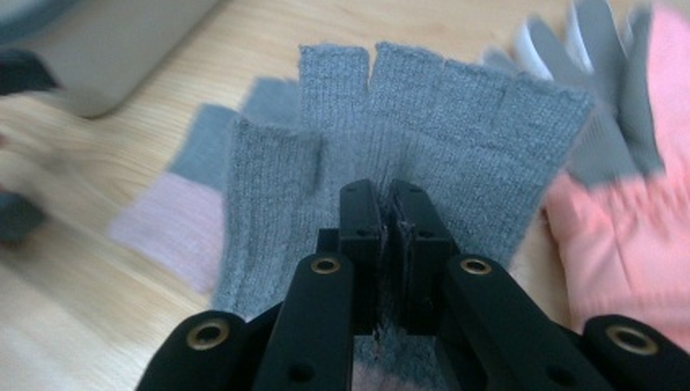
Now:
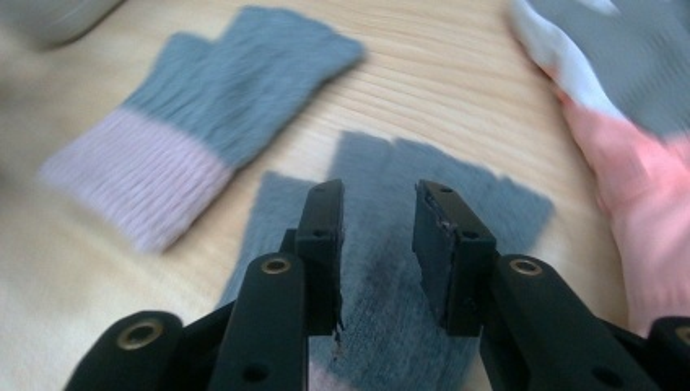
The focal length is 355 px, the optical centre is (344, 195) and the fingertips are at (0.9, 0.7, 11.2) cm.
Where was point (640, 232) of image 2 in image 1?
[575, 259]
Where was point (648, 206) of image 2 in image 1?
[579, 240]
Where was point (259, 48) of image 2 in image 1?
[276, 114]
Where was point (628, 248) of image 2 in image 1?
[569, 271]
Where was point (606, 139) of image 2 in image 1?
[553, 190]
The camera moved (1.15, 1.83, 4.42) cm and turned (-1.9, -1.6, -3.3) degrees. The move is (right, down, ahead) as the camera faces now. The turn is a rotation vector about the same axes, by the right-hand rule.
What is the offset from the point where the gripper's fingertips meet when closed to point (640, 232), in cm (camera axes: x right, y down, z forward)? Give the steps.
In image 1: (575, 259)
Lens distortion: small
With the camera's turn undone = (575, 259) rotated by (1.9, 1.6, 3.3) degrees = (584, 262)
Parallax in x = 584 - 640 = -56 px
Pixels from centre = 584 - 344 = 240 px
Depth = (focal length * move right - pixels from centre * move ahead) / parallax = (355 * 1.15 - 240 * 4.42) / (-56) = (408.25 - 1060.8) / (-56) = -652.55 / (-56) = 11.7 cm
Right of the camera = (x - centre x) * depth / focal length = (640 - 344) * 11.7 / 355 = 9.8 cm
Down from the camera = (y - centre y) * depth / focal length = (232 - 195) * 11.7 / 355 = 1.2 cm
Offset = (right, down, depth) - fingertips = (9.8, 1.2, 11.7) - (0.9, 0.7, 11.2) = (8.9, 0.5, 0.5) cm
Would the fingertips close on that exact spot? no
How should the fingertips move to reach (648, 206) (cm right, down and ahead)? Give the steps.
In image 1: (579, 240)
Lens distortion: small
With the camera's turn undone = (579, 240) rotated by (1.9, 1.6, 3.3) degrees = (590, 243)
Parallax in x = 590 - 648 = -58 px
Pixels from centre = 590 - 344 = 246 px
Depth = (focal length * move right - pixels from centre * move ahead) / parallax = (355 * 1.15 - 246 * 4.42) / (-58) = (408.25 - 1087.32) / (-58) = -679.07 / (-58) = 11.7 cm
Right of the camera = (x - centre x) * depth / focal length = (648 - 344) * 11.7 / 355 = 10.0 cm
Down from the camera = (y - centre y) * depth / focal length = (206 - 195) * 11.7 / 355 = 0.4 cm
Offset = (right, down, depth) - fingertips = (10.0, 0.4, 11.7) - (0.9, 0.7, 11.2) = (9.1, -0.3, 0.5) cm
Would the fingertips close on that exact spot? no
